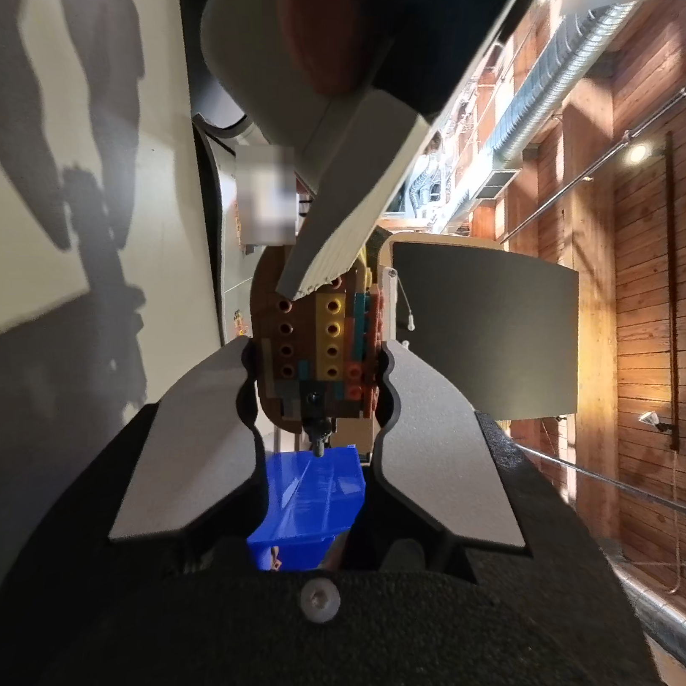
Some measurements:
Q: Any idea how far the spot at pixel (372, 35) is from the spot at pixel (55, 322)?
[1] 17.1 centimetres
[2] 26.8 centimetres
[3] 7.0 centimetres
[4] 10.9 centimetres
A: 4
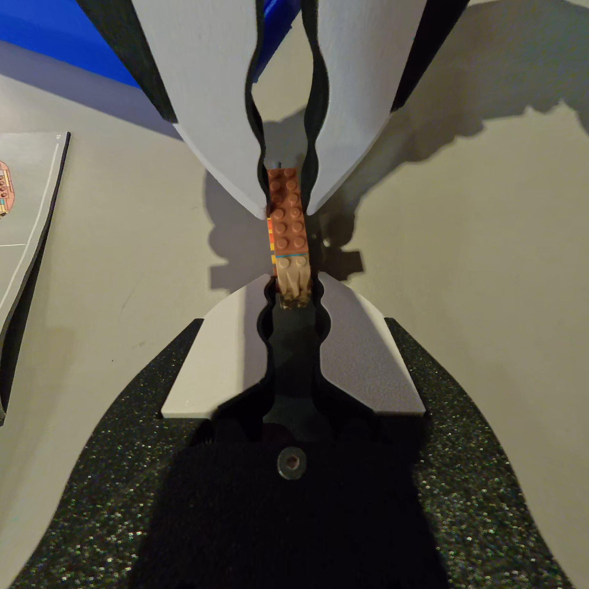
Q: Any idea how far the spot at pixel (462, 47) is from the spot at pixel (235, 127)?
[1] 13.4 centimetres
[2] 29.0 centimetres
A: 2
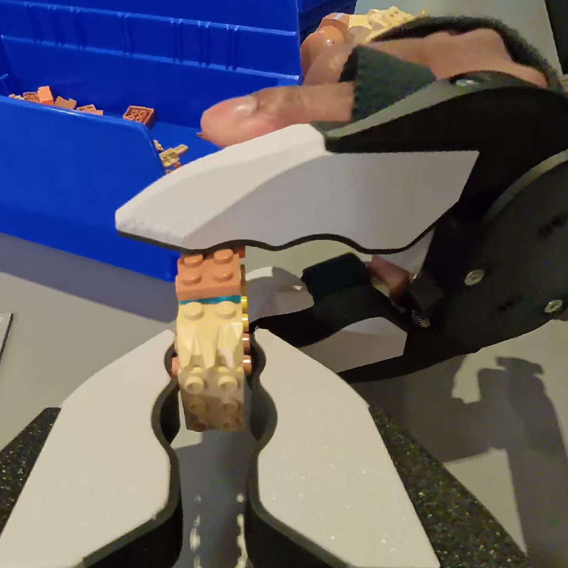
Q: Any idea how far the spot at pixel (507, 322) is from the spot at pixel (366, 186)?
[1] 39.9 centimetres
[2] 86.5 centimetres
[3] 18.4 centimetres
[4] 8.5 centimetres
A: 4
